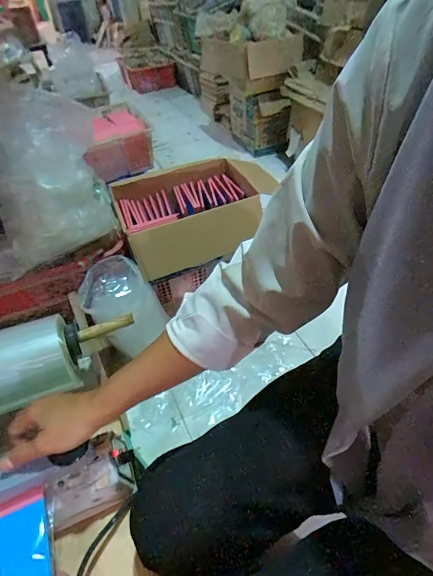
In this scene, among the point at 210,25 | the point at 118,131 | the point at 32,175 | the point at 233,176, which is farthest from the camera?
the point at 210,25

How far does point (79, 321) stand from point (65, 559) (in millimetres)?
446

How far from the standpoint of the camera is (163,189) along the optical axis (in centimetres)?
102.5

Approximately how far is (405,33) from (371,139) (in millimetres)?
55

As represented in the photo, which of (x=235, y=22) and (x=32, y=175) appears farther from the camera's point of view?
(x=235, y=22)

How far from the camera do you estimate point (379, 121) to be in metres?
0.204

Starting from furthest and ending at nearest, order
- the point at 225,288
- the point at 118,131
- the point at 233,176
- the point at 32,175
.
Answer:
1. the point at 118,131
2. the point at 233,176
3. the point at 32,175
4. the point at 225,288

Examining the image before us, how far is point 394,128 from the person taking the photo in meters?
0.198

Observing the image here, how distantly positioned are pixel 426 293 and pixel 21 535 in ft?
1.504

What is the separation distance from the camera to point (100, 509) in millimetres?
447

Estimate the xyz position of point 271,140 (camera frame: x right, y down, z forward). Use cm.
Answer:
(30.0, -80.3, 181.3)

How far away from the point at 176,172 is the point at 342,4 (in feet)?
2.948

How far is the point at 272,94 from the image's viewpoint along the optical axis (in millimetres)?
1726

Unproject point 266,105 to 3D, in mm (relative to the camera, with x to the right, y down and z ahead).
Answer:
(263, -967, 1760)

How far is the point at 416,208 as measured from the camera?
0.203 m

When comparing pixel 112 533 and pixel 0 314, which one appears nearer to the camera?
pixel 112 533

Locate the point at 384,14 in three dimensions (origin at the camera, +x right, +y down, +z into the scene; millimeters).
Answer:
(99, -161, 196)

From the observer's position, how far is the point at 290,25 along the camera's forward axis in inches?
59.72

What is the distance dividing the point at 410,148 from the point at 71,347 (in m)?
0.735

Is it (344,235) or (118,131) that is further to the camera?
(118,131)

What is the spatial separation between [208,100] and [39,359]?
7.157 feet

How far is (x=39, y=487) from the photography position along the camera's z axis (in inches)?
15.38

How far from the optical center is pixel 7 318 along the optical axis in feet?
2.748
